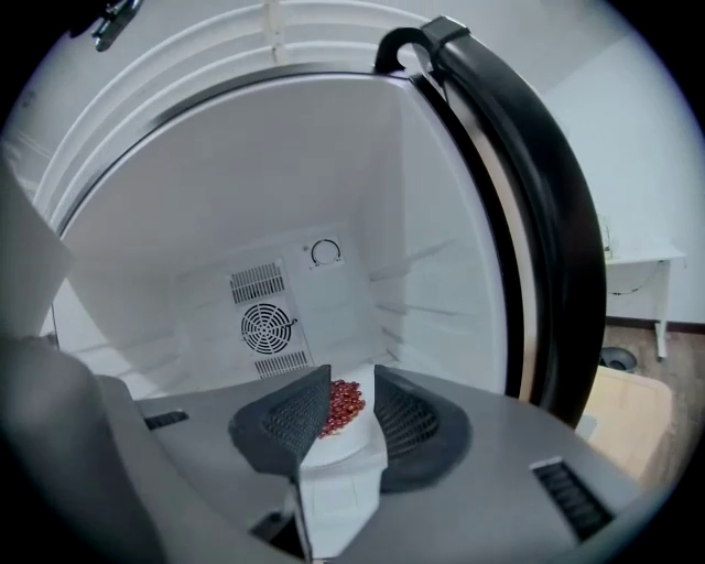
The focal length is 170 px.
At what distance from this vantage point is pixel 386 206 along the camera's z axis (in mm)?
133

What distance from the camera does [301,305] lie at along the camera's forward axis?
252mm

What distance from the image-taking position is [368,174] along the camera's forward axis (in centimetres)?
13.7

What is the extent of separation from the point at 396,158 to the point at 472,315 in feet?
0.370

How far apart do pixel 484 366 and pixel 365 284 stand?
20.1cm

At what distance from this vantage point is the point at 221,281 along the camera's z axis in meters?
0.233

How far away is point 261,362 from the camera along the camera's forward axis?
240 millimetres

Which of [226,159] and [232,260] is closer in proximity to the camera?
[226,159]

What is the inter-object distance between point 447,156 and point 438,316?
100mm

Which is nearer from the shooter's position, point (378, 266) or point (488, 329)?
point (488, 329)

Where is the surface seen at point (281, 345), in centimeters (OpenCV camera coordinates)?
(-11.1, 9.6, 24.3)

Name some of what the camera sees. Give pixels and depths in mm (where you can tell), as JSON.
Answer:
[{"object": "plate", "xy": [329, 445]}, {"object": "round fan grille", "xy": [269, 326], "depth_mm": 239}, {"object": "open door", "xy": [519, 198]}, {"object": "fridge", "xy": [275, 209], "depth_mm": 174}]

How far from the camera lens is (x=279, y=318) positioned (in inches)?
9.61

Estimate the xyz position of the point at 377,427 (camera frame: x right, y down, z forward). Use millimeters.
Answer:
(48, 272, 256)

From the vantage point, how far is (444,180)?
0.073m

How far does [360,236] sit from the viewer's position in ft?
0.733

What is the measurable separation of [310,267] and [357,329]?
125 millimetres

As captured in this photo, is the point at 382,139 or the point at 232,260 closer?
the point at 382,139
